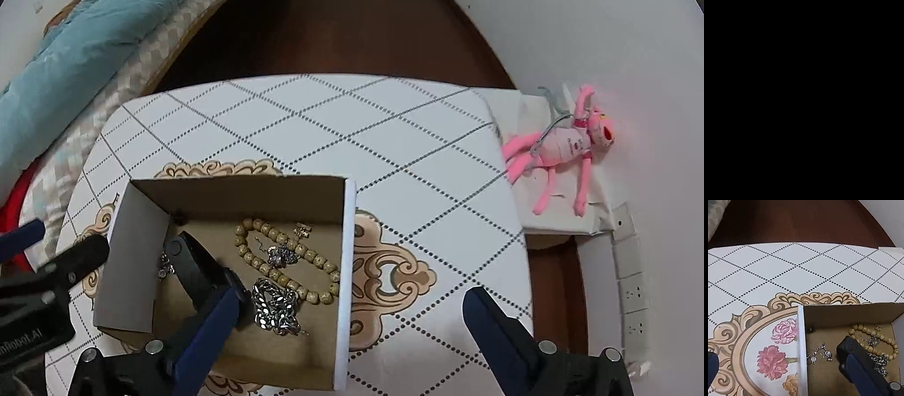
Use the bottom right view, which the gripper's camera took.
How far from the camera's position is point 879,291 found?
277 millimetres

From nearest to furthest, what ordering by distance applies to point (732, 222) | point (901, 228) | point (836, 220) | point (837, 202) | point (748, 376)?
point (748, 376) < point (901, 228) < point (732, 222) < point (836, 220) < point (837, 202)

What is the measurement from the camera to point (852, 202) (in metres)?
1.439

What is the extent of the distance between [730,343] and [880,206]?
137.8cm

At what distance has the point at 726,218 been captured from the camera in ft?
3.519

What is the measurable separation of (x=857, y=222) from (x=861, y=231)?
0.142 m

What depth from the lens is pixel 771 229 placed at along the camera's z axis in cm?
101.6

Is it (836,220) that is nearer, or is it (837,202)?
(836,220)

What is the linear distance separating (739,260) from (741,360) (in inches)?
7.53

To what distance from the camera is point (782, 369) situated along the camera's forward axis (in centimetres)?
19.1

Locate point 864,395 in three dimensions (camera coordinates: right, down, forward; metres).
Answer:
(0.039, 0.059, 0.078)

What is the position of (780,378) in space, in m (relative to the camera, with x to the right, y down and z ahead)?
(-0.031, 0.106, 0.185)

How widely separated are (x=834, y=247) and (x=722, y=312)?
0.258 metres

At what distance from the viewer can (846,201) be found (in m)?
1.443

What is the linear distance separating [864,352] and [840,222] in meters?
1.239

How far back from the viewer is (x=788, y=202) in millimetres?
1272

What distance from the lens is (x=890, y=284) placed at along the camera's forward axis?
0.293 meters

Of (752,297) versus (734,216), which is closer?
(752,297)

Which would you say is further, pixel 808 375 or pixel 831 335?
pixel 831 335

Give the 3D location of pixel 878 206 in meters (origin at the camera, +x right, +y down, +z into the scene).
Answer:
(0.639, -0.770, 1.046)

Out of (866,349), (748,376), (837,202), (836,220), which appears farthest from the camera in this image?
(837,202)

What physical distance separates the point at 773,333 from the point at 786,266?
12.8 cm

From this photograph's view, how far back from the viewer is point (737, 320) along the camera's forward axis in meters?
0.218
